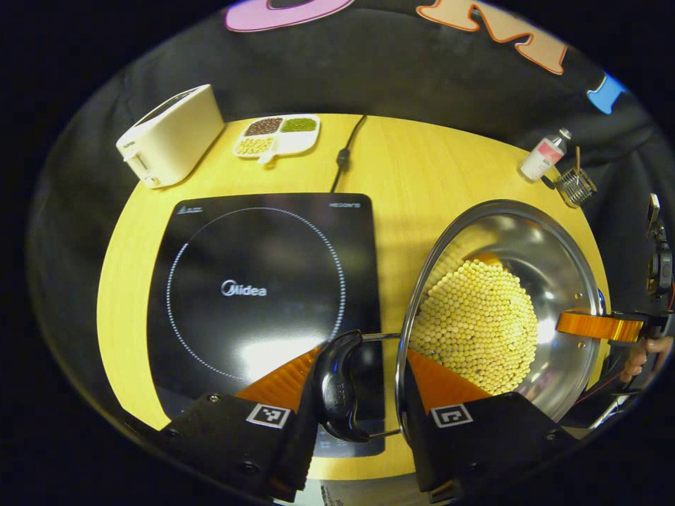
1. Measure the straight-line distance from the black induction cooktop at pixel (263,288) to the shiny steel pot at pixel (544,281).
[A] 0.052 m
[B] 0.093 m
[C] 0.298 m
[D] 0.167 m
C
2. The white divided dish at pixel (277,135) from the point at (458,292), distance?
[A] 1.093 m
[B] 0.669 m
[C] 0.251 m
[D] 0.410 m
D
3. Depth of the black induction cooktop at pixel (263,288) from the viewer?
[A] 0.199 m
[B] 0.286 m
A
